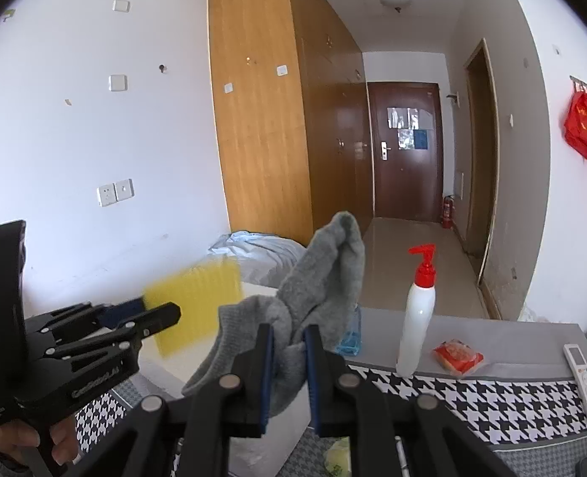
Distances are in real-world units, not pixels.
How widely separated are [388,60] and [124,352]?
4055 mm

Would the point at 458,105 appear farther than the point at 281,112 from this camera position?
Yes

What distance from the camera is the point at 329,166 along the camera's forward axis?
1662mm

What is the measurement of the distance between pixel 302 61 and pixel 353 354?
1.431 metres

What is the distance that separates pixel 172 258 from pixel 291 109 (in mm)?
1008

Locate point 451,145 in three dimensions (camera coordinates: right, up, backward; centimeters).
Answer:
(216.9, 134.3, -291.7)

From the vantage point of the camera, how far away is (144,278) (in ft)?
3.583

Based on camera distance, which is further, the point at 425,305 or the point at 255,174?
the point at 255,174

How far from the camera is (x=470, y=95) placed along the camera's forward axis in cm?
178.9

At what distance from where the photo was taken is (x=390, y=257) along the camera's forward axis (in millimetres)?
2437

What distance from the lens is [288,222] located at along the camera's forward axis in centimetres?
151.0

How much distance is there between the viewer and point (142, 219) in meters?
1.073

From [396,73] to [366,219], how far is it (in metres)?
2.192

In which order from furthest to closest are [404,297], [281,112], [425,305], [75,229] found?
[404,297] > [281,112] > [75,229] > [425,305]

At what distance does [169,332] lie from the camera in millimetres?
189

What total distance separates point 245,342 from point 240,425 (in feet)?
0.202

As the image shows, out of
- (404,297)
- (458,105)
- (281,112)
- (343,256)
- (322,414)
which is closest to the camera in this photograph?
(322,414)

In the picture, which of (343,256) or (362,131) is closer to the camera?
(343,256)

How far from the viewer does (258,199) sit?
1540 mm

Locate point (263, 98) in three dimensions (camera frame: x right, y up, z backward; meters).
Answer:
(-0.163, 0.790, -1.295)

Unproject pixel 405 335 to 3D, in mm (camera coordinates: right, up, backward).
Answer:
(152, -127, -306)

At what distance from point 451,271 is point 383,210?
177.3 cm

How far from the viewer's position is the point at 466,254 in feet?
7.628
